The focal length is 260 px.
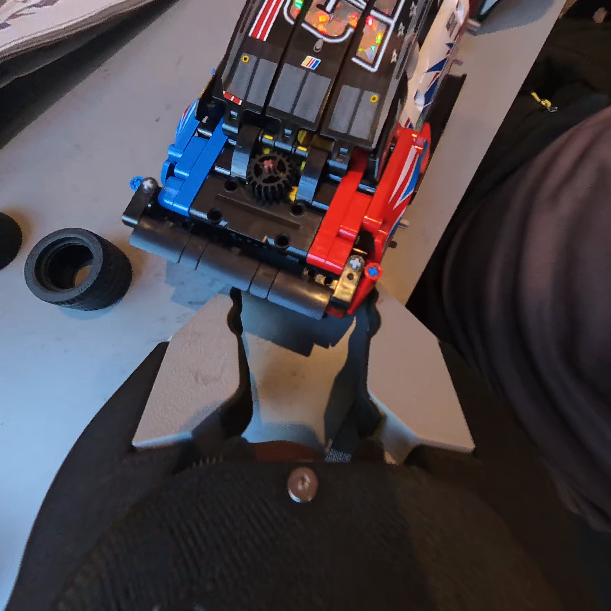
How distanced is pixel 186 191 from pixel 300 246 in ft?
0.187

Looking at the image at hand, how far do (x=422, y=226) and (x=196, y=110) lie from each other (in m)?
0.138

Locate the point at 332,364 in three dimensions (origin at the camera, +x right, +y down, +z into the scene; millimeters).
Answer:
(15, 33, 145)

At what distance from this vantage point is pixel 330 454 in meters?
0.134

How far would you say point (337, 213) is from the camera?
0.365ft

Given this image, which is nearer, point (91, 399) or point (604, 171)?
point (91, 399)

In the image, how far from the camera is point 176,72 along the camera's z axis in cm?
19.3

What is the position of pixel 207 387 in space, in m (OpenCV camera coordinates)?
(-0.028, 0.024, 0.073)

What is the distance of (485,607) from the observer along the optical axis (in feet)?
0.121

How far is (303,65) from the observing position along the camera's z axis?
10.7 cm

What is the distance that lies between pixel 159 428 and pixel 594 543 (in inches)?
14.53

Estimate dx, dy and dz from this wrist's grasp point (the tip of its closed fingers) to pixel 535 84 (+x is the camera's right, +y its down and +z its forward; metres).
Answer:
(0.471, -0.437, 0.373)

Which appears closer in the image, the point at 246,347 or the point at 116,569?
the point at 116,569

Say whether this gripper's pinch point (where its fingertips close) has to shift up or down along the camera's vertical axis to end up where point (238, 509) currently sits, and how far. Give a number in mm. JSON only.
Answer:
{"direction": "down", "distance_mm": 52}

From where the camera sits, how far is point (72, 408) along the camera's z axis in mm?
141

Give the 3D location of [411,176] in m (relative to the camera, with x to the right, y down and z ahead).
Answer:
(0.049, -0.060, 0.118)

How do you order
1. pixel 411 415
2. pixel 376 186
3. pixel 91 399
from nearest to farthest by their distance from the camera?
pixel 411 415 < pixel 376 186 < pixel 91 399

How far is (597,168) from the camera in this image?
0.167 m

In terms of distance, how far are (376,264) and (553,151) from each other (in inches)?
8.65

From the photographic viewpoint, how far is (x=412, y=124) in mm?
136

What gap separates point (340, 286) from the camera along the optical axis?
0.355ft

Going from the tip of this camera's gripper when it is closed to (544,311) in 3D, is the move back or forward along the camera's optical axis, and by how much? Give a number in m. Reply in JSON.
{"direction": "forward", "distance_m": 0.019}

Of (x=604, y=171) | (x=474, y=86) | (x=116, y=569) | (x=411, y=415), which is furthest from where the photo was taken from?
(x=474, y=86)

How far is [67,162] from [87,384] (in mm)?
152

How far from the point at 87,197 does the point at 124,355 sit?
0.364ft

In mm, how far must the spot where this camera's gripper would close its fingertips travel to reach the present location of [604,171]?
203

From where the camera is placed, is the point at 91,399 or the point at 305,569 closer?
the point at 305,569
